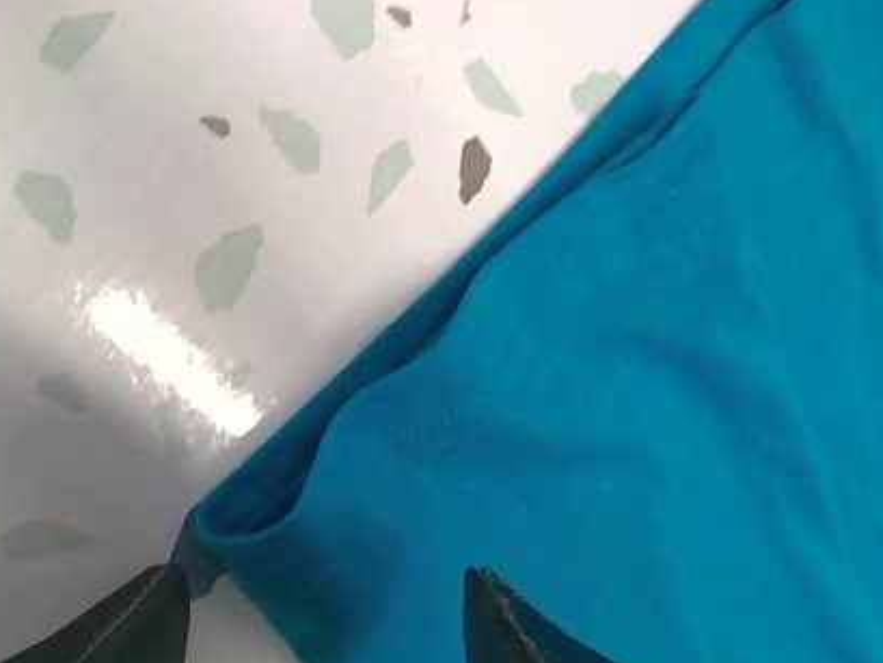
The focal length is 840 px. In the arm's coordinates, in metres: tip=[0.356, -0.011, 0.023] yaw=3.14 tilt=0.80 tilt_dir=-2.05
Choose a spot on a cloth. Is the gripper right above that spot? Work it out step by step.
Cloth: at (722, 400)
Going straight down, the gripper lands at: (295, 569)
Gap right in the picture ≈ 0.113 m
Gap up in the picture ≈ 0.028 m
Picture right, in the arm's axes = (cos(yaw), sin(yaw)) = (cos(3.14), sin(3.14)) = (-1.000, 0.002)
Picture up, in the arm's axes = (-sin(yaw), cos(yaw)) = (-0.002, -1.000)
Move = gap right · picture right + gap up · picture up = 0.113 · (-1.000, 0.002) + 0.028 · (-0.002, -1.000) = (-0.113, -0.028) m
Target = tip + move = (0.356, -0.011) + (-0.113, -0.028) = (0.243, -0.039) m
Distance to move = √((-0.113)² + (-0.028)²) = 0.116 m
Lined up (within 0.02 m)? 0.116 ≥ 0.02, so no
